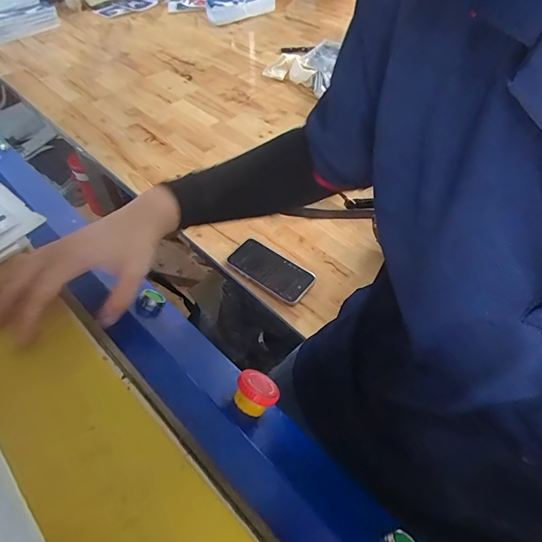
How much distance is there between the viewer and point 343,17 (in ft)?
5.117

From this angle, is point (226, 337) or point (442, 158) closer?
point (442, 158)

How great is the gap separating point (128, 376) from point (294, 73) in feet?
3.647

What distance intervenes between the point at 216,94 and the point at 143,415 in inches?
41.46

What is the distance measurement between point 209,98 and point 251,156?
0.799 meters

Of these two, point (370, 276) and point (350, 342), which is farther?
point (370, 276)

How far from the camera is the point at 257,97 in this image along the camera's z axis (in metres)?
1.101

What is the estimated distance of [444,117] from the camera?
20.9 centimetres

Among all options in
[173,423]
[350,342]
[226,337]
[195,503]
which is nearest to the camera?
[195,503]

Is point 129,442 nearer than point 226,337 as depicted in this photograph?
Yes

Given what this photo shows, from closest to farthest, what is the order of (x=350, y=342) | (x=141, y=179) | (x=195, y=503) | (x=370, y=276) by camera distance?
1. (x=195, y=503)
2. (x=350, y=342)
3. (x=370, y=276)
4. (x=141, y=179)

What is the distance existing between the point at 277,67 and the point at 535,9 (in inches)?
45.48

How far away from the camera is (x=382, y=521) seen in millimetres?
299

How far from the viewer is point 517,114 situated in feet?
0.574

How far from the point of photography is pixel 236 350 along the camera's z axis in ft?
3.261

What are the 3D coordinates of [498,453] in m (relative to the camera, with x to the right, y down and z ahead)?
(0.172, 0.138, 0.286)

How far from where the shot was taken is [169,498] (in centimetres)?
24.5

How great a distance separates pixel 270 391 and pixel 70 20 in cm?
173.4

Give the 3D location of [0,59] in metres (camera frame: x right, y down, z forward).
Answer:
(-0.955, -0.746, 1.340)

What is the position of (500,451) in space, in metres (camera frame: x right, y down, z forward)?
(0.173, 0.136, 0.286)

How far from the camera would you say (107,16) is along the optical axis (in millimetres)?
1528

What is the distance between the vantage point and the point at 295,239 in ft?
2.489

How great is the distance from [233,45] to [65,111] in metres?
0.643
